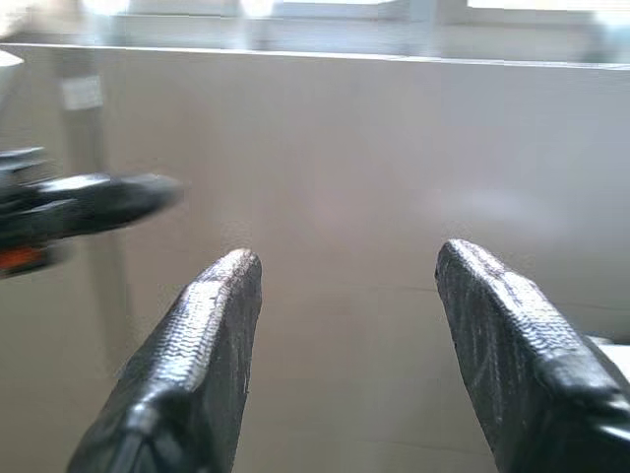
Comparing the surface at <297, 22> and the surface at <29, 223>, the more distant object is the surface at <297, 22>.
The range from the camera to the surface at <353, 168> is 407 millimetres.
From the lens, the surface at <522, 73> is about 359 millimetres away.
Depth-wise, of the surface at <45, 191> and the surface at <227, 443>, the nearer is the surface at <227, 443>.
